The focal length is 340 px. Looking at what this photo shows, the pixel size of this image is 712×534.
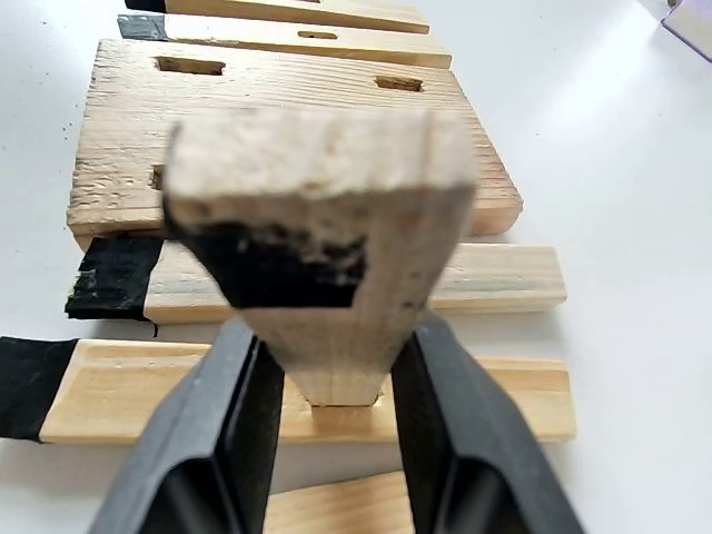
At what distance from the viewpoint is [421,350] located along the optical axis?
0.068 meters

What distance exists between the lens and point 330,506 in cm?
11.0

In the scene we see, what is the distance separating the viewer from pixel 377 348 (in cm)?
6.9

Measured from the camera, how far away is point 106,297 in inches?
5.01

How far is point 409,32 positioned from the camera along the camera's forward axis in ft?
0.875

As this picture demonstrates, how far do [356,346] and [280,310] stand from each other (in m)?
0.019

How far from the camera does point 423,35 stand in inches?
10.08

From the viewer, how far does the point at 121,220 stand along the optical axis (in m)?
0.135

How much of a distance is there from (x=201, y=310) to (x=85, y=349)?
1.58 inches

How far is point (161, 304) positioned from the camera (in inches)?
5.08

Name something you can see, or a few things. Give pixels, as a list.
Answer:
- short crossbar [317, 224]

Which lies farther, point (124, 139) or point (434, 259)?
point (124, 139)

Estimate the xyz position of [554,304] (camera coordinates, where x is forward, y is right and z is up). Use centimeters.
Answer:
(17.3, 10.4, -0.9)

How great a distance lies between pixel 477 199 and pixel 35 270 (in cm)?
21.0

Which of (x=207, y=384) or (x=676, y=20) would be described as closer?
(x=207, y=384)

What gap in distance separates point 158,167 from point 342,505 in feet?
0.505

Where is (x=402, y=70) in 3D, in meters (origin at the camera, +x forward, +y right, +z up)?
(0.226, 0.034, 0.144)

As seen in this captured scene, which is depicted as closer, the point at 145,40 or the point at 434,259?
the point at 434,259
